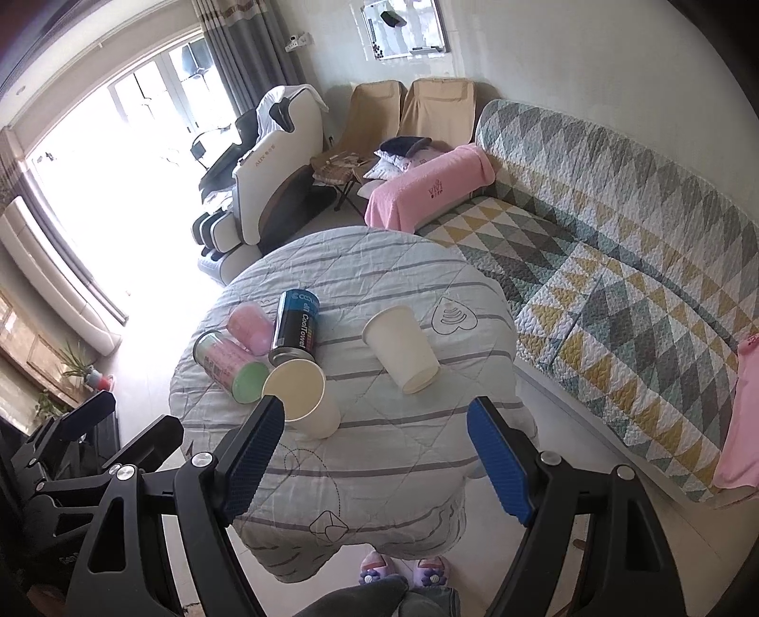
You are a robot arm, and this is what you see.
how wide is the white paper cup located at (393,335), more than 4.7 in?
no

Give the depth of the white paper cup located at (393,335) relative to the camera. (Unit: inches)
Looks like 13.3 in.

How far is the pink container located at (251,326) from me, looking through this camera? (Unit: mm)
The pink container located at (251,326) sits about 411 mm away.

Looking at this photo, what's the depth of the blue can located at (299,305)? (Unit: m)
Depth: 0.411 m.

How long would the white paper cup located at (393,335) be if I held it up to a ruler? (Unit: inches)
Somewhere around 4.0 in.

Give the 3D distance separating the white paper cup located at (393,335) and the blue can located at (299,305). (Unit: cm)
~15.4 cm

